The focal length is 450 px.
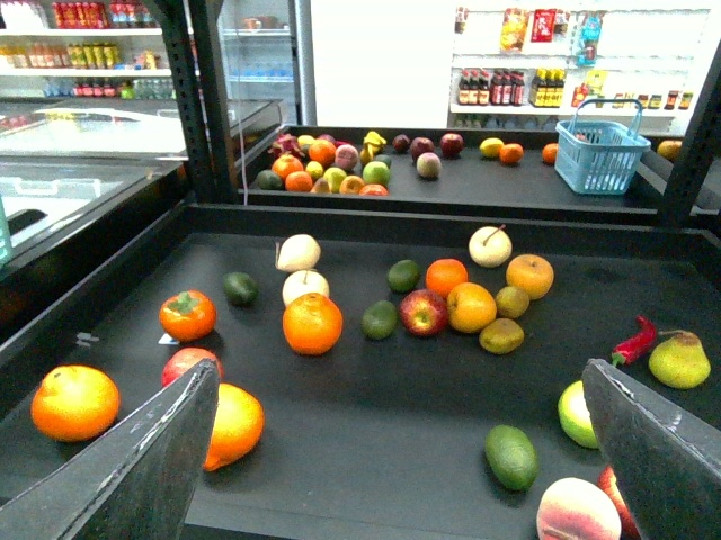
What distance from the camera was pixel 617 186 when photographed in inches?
51.93

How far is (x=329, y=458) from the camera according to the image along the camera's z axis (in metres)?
0.558

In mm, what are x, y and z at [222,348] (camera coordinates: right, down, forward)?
(-229, 120, 740)

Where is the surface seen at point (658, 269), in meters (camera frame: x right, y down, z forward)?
(0.619, -0.012, 0.925)

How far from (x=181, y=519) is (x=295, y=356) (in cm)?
64.4

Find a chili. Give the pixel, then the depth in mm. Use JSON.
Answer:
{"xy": [638, 340], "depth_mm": 704}

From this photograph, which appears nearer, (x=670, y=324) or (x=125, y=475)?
(x=125, y=475)

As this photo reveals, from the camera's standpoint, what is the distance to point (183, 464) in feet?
0.277

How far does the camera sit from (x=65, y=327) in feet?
2.358

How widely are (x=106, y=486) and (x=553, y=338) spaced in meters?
0.779

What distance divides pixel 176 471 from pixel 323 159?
151.4 centimetres

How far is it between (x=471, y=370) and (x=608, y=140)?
1.165m

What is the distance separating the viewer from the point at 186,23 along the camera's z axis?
91.0cm

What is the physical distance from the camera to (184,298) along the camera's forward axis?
745 millimetres

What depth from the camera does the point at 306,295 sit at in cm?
72.0

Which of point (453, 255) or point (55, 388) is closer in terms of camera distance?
point (55, 388)

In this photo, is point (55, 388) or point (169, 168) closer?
point (55, 388)

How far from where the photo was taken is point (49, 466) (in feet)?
1.804
